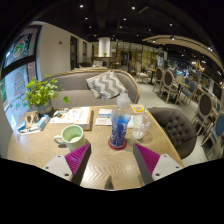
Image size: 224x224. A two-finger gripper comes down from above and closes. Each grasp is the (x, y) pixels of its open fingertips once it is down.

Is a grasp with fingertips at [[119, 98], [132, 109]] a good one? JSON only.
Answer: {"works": true}

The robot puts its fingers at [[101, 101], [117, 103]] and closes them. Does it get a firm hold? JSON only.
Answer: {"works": false, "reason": "finger_hits_object"}

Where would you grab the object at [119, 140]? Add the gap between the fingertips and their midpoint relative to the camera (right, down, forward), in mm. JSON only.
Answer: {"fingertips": [[113, 107], [132, 101]], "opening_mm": 72, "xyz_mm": [34, -22, 264]}

